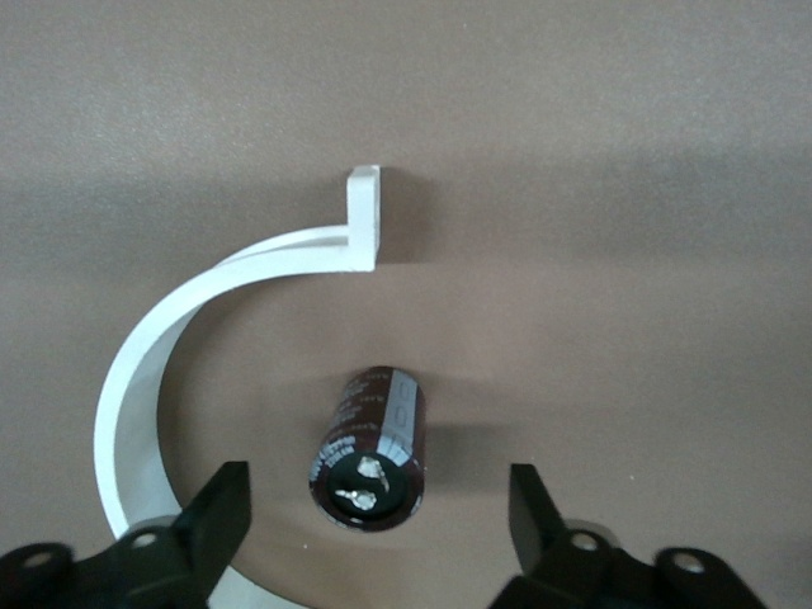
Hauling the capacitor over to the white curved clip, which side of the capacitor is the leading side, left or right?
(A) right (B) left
B
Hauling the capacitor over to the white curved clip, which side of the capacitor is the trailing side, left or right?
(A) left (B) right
B
